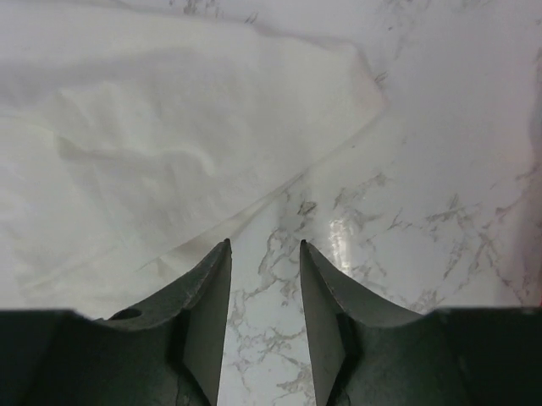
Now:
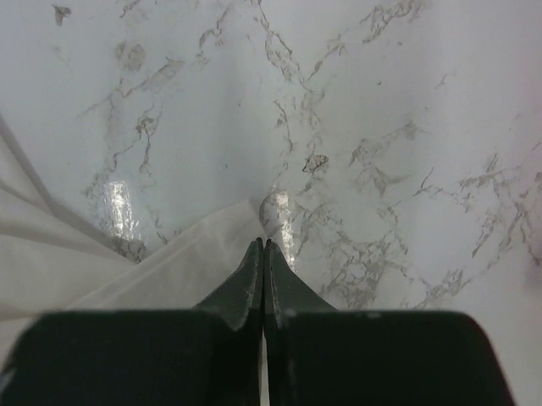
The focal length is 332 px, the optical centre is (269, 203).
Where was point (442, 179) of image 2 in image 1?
[411, 216]
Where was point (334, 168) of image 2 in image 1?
[322, 211]
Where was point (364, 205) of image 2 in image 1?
[347, 238]
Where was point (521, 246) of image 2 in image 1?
[489, 270]
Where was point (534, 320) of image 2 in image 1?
hidden
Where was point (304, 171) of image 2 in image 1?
[299, 214]
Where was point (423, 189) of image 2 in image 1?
[395, 224]
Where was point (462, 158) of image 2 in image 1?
[427, 199]
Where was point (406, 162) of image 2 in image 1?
[379, 204]
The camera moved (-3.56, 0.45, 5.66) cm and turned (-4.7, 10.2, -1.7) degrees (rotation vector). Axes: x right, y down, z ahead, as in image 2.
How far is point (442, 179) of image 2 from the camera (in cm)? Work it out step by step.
Match in image 1: (411, 216)
Lens distortion: small
Corrected for the turn = (411, 216) rotated by (4.7, -10.2, 1.7) degrees = (345, 192)
Disparity in x = 345 - 442 = -97 px
Pixels from centre = 345 - 269 = 76 px
Depth = (focal length * move right - pixels from centre * move ahead) / disparity = (332 * (-3.56) - 76 * 5.66) / (-97) = (-1181.92 - 430.16) / (-97) = -1612.08 / (-97) = 16.6 cm
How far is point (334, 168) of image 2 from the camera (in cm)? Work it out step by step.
Match in image 1: (322, 211)
Lens distortion: small
Corrected for the turn = (322, 211) rotated by (4.7, -10.2, 1.7) degrees = (263, 184)
Disparity in x = 263 - 334 = -71 px
Pixels from centre = 263 - 269 = -6 px
Depth = (focal length * move right - pixels from centre * move ahead) / disparity = (332 * (-3.56) - (-6) * 5.66) / (-71) = (-1181.92 - (-33.96)) / (-71) = -1147.96 / (-71) = 16.2 cm
